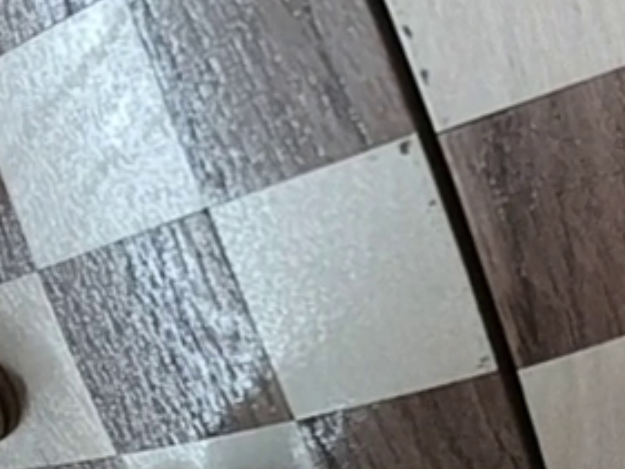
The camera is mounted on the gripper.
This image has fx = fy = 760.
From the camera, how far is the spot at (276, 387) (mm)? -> approx. 100 mm
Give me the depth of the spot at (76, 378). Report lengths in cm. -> approx. 10.9 cm
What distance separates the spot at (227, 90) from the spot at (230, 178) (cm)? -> approx. 1.1 cm
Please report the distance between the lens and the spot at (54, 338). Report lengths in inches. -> approx. 4.3 in
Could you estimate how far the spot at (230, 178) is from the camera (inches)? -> approx. 3.7 in
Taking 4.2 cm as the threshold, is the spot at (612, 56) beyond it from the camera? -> yep
